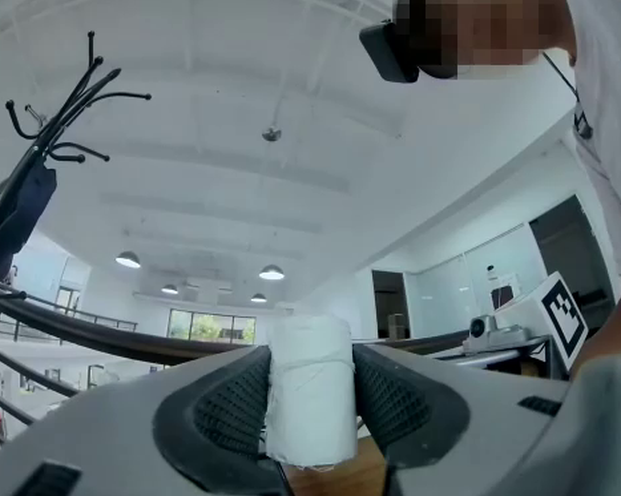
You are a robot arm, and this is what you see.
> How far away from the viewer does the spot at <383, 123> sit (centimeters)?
275.7 cm
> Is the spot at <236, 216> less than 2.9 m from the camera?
No
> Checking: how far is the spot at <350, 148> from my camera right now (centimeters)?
323.2 cm
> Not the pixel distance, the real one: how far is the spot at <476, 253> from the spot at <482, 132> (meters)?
2.734 m
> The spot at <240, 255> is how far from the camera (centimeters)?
603.4 cm
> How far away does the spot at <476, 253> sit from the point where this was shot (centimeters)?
340.6 cm
